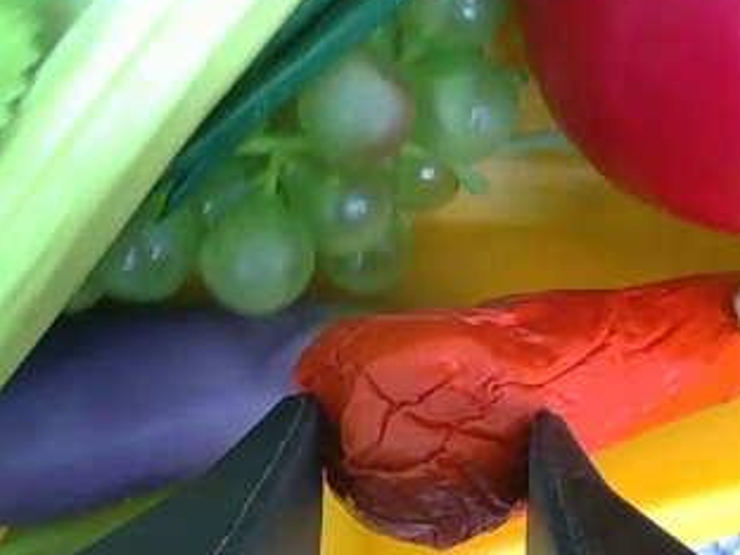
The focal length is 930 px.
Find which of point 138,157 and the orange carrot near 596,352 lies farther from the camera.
the orange carrot near 596,352

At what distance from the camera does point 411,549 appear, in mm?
161 millimeters

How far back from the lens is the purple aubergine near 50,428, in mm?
158 millimeters

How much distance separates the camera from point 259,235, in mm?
155 millimeters

